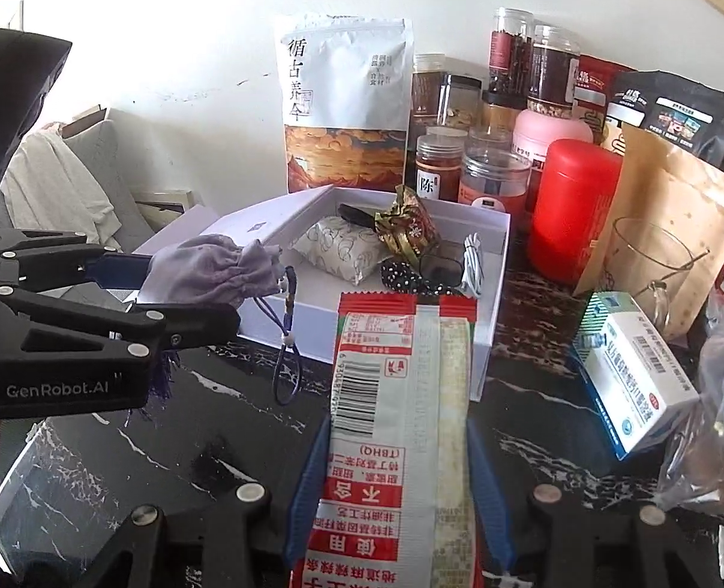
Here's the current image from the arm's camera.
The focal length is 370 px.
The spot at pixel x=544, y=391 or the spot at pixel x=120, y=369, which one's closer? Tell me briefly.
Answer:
Closer: the spot at pixel x=120, y=369
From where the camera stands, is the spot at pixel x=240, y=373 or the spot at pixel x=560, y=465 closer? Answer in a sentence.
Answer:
The spot at pixel x=560, y=465 is in front.
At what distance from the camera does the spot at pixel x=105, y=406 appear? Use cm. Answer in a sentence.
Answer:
The spot at pixel x=105, y=406 sits about 8.6 cm away.
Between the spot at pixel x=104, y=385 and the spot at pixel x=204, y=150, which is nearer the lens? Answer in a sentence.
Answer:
The spot at pixel x=104, y=385 is in front.
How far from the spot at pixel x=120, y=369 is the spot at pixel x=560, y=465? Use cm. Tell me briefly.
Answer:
roughly 26.9 cm
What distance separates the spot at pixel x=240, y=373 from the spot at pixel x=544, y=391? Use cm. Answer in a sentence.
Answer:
The distance is about 26.0 cm.
